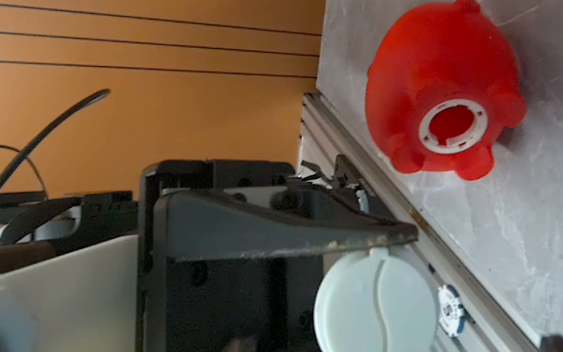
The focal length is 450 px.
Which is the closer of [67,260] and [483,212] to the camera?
[67,260]

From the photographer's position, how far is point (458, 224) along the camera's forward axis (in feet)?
1.222

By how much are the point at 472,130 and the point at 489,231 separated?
0.094 meters

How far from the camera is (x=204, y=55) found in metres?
0.755

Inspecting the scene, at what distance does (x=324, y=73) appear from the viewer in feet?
2.331

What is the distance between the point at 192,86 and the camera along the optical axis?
0.774 m

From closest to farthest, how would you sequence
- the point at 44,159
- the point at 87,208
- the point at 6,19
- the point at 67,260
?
the point at 67,260 < the point at 87,208 < the point at 6,19 < the point at 44,159

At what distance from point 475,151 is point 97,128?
2.097ft

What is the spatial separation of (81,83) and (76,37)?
0.214ft

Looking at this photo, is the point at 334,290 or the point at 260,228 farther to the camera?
the point at 260,228

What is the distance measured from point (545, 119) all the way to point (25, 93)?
71.0 cm

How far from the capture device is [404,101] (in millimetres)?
268

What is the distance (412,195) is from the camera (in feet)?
1.476

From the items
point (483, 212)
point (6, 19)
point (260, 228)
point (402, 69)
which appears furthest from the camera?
point (6, 19)

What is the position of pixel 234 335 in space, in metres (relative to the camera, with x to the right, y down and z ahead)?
(-0.014, 0.053, 0.184)

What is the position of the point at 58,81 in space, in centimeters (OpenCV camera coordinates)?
(-30.7, -13.3, 73.8)

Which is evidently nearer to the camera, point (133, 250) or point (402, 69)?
point (133, 250)

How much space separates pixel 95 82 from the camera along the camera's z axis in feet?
2.448

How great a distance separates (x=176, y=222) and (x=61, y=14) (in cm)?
63.3

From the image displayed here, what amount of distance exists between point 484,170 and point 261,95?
1.825 ft

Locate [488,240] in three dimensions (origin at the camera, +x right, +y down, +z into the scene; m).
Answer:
(0.161, 0.048, 0.333)

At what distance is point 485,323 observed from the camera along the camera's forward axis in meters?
0.345

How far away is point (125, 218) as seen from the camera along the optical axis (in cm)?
30.9
